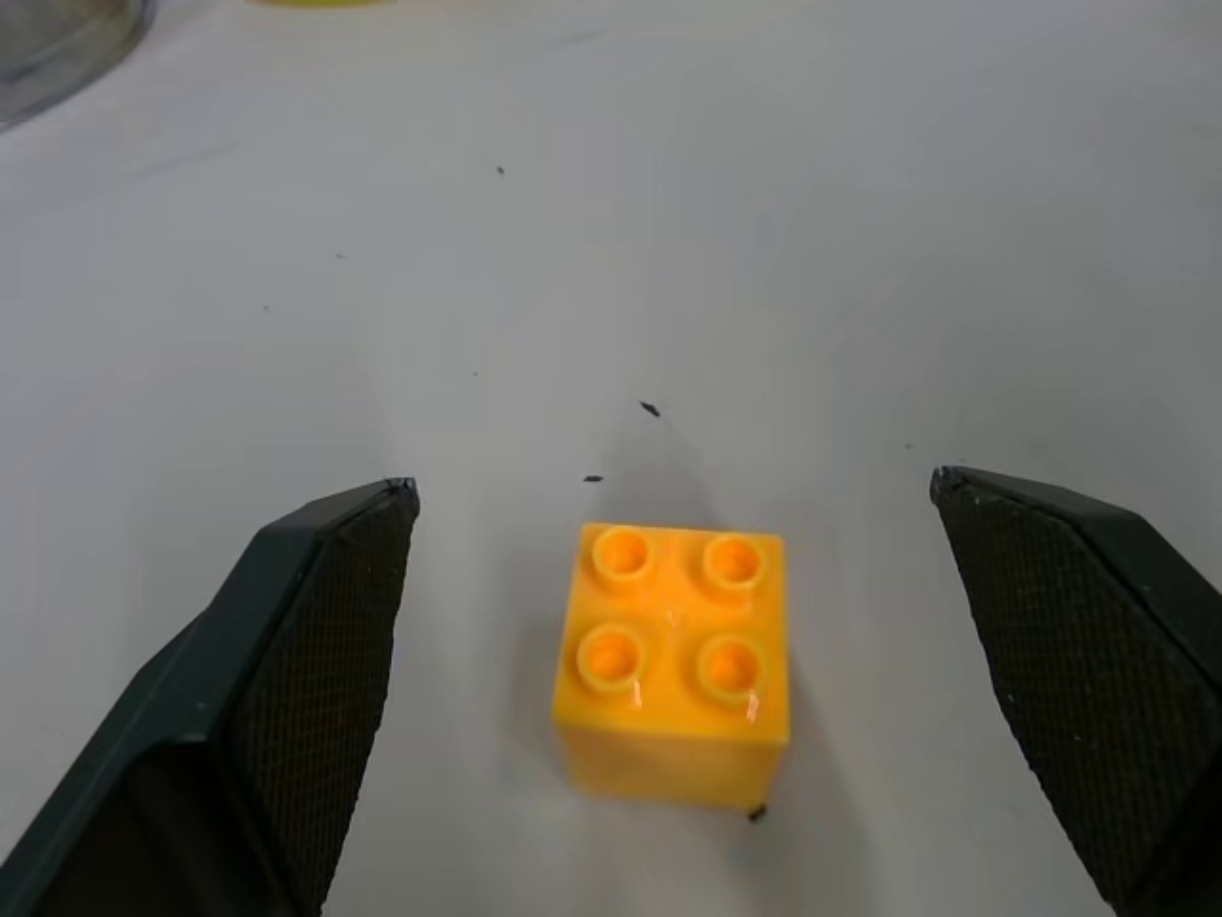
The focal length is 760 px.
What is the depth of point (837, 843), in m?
0.12
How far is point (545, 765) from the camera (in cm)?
13.3
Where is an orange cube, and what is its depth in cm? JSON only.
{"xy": [674, 663], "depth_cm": 11.2}
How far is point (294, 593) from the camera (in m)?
0.07
